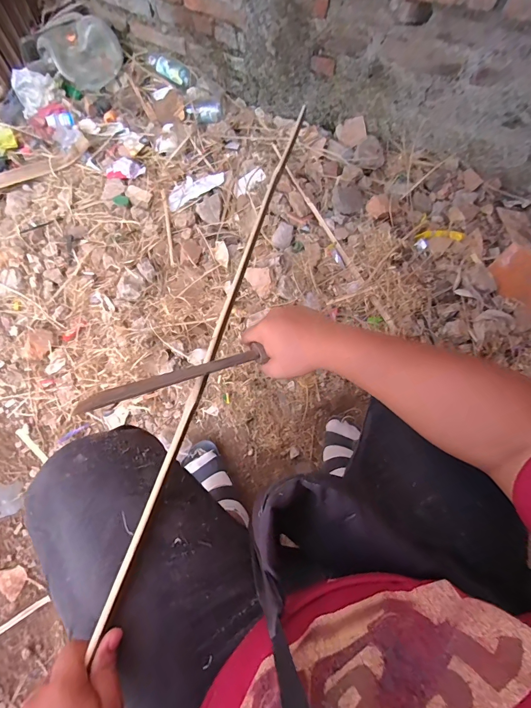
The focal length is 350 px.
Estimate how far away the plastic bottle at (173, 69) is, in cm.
115.2
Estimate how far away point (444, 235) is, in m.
0.977
